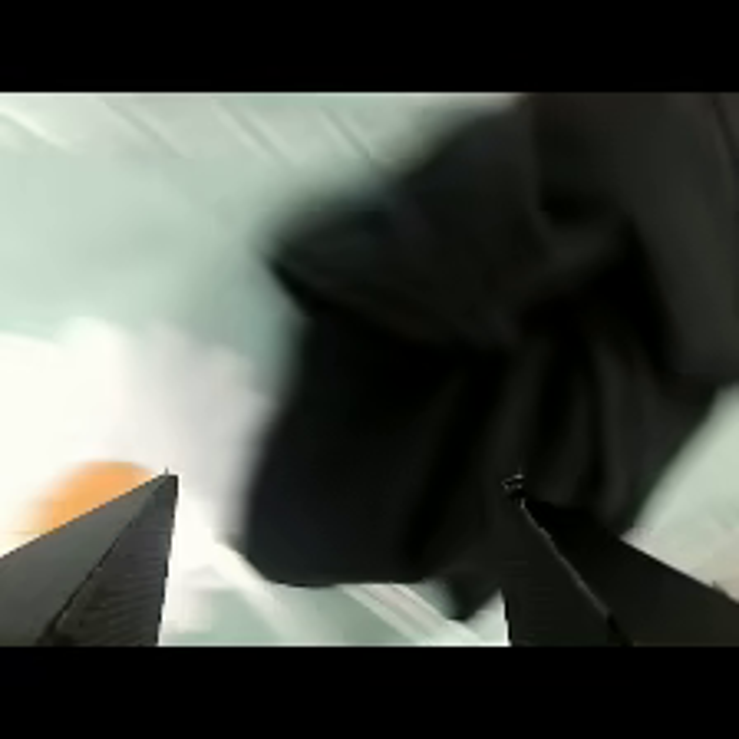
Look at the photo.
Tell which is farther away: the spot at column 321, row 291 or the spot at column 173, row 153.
the spot at column 321, row 291

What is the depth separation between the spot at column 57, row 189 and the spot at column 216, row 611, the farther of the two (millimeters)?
66mm

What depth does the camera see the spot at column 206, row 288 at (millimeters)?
225mm

